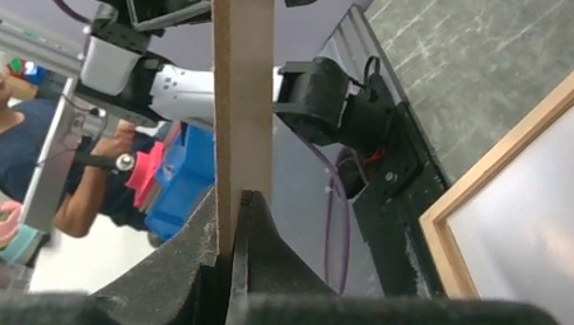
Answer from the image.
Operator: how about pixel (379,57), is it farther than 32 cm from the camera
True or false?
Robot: true
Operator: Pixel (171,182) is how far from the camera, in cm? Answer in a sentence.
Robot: From the lens, pixel (171,182) is about 109.0 cm away.
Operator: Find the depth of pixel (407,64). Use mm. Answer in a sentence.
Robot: The range from the camera to pixel (407,64) is 718 mm.
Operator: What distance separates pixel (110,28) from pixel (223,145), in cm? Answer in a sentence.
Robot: Going straight from pixel (110,28) to pixel (223,145) covers 42.8 cm.
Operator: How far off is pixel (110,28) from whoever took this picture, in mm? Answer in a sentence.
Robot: Relative to the camera, pixel (110,28) sits at a depth of 493 mm.
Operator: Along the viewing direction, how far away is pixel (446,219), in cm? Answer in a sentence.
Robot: The range from the camera to pixel (446,219) is 55.4 cm.
